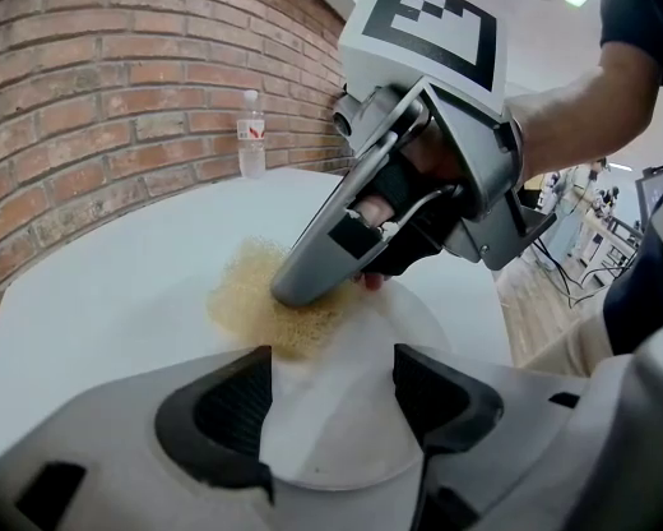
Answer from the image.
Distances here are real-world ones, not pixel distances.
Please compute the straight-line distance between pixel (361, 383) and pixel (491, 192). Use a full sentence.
The direct distance between pixel (361, 383) and pixel (491, 192) works out to 12.4 centimetres.
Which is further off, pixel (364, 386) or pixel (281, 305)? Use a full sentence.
Comparing how far pixel (364, 386) and pixel (281, 305) are from the camera, the farther is pixel (281, 305).
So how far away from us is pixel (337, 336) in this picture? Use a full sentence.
The estimated depth of pixel (337, 336) from the camera is 13.2 centimetres.
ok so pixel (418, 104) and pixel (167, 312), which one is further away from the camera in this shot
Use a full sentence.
Of pixel (418, 104) and pixel (167, 312), the more distant from the viewpoint is pixel (167, 312).
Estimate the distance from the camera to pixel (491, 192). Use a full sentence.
From the look of it, pixel (491, 192) is 7.0 centimetres from the camera.
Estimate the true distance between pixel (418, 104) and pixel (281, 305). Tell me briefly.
The distance separating pixel (418, 104) and pixel (281, 305) is roughly 14.0 centimetres.
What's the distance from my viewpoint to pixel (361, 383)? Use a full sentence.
The distance from the camera to pixel (361, 383) comes out to 10.5 centimetres.
